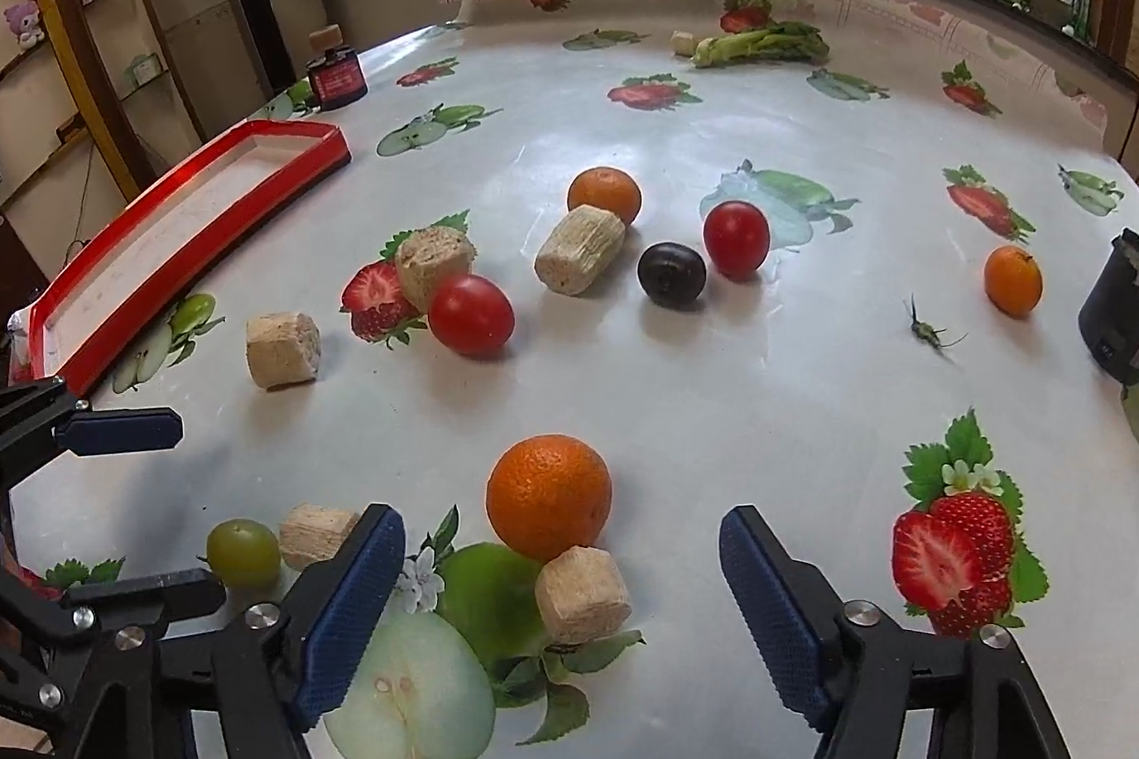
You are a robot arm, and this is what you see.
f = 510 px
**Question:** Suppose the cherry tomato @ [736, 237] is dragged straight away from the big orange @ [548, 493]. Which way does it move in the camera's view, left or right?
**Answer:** right

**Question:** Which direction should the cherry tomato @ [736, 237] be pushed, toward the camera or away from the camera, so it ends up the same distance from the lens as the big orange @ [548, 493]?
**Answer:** toward the camera

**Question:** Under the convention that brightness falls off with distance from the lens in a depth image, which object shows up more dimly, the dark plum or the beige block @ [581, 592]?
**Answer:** the dark plum

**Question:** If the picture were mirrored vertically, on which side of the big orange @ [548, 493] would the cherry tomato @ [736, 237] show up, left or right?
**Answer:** right

